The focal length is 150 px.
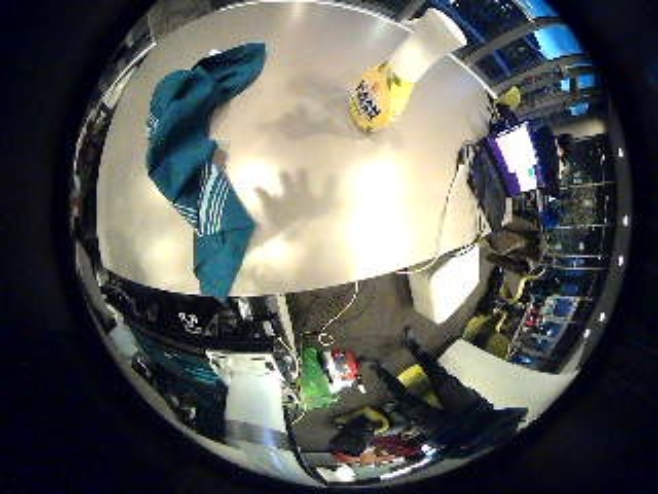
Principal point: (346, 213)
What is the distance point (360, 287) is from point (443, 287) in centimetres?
59.5

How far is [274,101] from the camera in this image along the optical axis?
0.824 ft

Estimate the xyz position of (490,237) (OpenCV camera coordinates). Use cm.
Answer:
(135.3, 29.7, 114.1)

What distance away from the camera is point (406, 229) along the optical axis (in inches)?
13.21

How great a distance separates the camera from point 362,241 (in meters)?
0.30

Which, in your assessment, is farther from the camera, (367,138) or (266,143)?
(367,138)

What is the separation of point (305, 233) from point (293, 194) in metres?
0.07

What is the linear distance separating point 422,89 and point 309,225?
54.0 centimetres

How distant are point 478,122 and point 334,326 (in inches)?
62.16

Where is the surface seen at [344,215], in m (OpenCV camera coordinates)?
(-0.010, 0.015, 0.289)

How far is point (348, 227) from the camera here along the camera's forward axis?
290 mm

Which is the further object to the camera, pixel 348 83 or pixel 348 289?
pixel 348 289

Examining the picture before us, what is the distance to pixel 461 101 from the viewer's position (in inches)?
19.74

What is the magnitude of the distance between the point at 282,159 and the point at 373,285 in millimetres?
1147

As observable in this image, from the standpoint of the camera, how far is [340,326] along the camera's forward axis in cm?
101.5

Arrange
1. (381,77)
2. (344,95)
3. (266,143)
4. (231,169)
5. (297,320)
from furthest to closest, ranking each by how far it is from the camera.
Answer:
(297,320) > (344,95) > (266,143) > (231,169) > (381,77)

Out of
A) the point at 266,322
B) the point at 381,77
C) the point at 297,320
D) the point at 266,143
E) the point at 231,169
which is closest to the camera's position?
the point at 381,77

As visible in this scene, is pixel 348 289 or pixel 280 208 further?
pixel 348 289

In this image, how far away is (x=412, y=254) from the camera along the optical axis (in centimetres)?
34.0

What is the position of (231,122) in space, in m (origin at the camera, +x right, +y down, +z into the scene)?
(-0.224, -0.159, 0.222)

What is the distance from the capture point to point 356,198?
0.30 m

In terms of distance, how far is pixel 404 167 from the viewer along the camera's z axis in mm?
344

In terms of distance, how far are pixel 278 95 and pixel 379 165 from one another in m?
0.26
